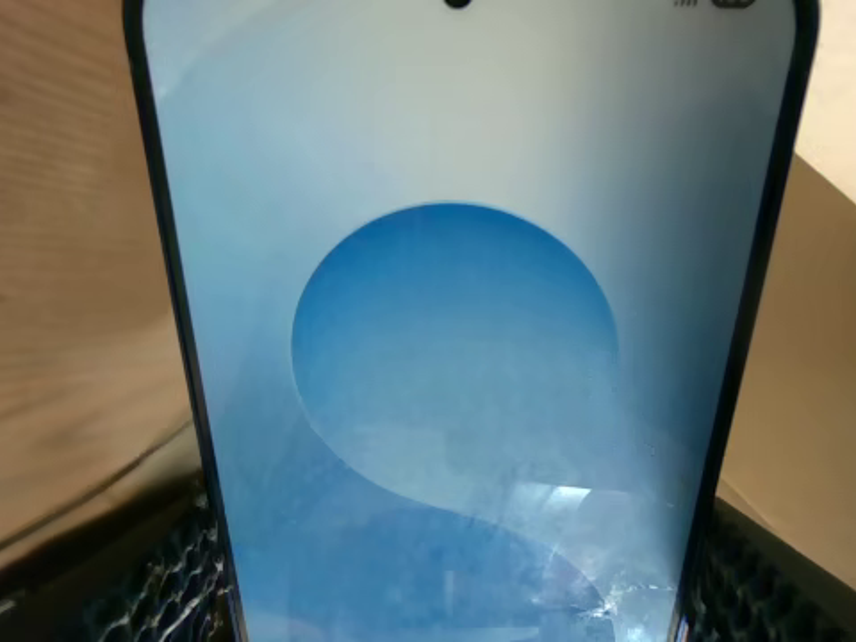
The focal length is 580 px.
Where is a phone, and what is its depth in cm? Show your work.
Location: (471, 179)
Edges: (177, 320), (751, 320)
Size in the image = 751 - 177 = 574 px
True size ≈ 7.6 cm
Depth = focal length * true size / size in the image = 580 * 7.6 / 574 = 7.7 cm
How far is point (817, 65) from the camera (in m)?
0.621
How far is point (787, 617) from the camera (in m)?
0.065
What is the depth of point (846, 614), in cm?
5.9
